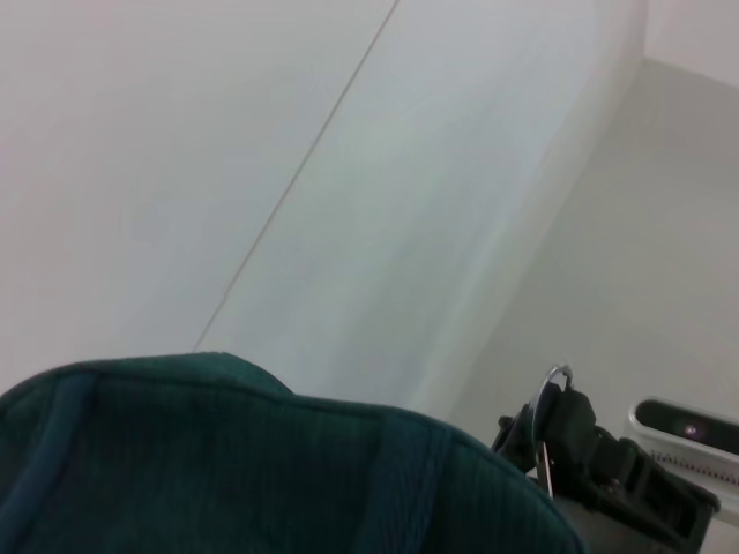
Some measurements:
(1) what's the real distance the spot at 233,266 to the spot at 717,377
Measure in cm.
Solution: I'd say 115.3 cm.
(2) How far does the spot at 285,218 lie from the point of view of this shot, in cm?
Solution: Depth: 64.7 cm.
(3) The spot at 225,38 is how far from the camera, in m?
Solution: Close to 0.486 m.
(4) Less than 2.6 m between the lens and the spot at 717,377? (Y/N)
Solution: Y
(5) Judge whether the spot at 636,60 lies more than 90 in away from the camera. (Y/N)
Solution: N
